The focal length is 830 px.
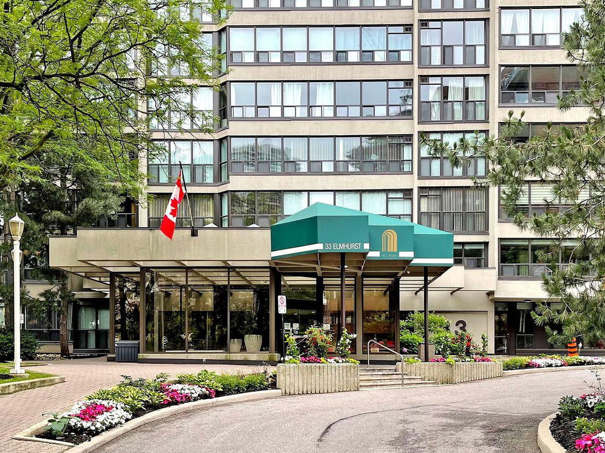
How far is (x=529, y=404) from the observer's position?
17460mm

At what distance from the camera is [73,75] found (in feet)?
34.4

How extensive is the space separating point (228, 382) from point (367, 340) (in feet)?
52.8

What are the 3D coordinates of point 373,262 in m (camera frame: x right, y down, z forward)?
(2.28, 1.16, 26.69)

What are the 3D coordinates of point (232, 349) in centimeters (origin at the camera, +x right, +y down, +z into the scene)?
(-249, 435, 2932)

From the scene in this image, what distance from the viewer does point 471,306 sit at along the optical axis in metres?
41.0

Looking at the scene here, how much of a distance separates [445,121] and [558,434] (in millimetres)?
29718

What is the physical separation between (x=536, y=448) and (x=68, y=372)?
16612mm

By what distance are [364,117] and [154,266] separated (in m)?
14.9

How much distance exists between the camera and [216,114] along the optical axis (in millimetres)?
41119

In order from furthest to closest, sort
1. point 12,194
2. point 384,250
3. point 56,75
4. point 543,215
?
1. point 12,194
2. point 384,250
3. point 543,215
4. point 56,75

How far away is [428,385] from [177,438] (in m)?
11.9

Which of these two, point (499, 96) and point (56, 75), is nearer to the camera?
point (56, 75)

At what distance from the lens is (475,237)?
4007 centimetres

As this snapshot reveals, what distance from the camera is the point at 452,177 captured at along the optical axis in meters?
40.3

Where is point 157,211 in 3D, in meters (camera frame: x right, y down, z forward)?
(-7.21, -0.74, 41.24)

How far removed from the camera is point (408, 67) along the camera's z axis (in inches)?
1575

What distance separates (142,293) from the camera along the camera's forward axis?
2959cm

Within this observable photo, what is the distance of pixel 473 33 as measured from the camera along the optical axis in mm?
40636

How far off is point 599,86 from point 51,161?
25.7 metres

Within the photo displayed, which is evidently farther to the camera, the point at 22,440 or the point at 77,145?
the point at 77,145

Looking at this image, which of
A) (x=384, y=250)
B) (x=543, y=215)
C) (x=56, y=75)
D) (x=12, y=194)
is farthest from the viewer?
(x=12, y=194)

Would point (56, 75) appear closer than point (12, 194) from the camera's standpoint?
Yes
